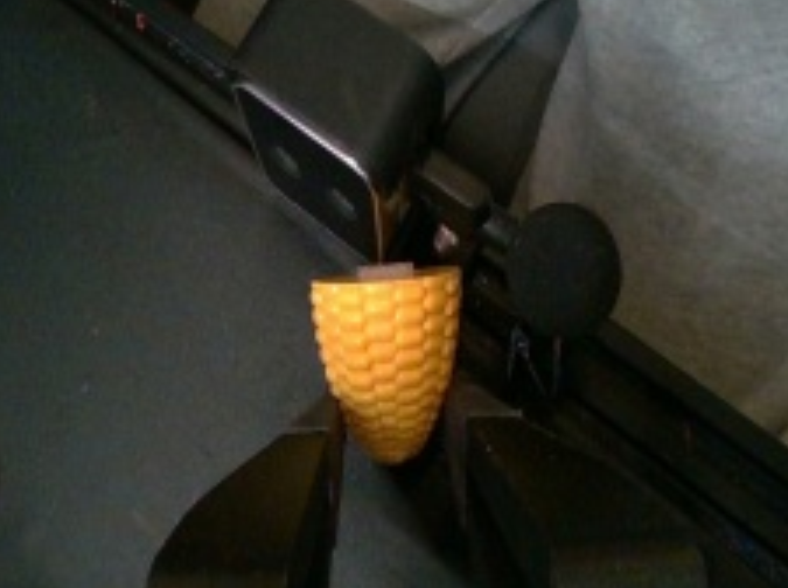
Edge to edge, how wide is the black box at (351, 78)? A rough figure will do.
Something like 5 centimetres.
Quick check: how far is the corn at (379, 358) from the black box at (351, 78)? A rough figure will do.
About 5 centimetres.
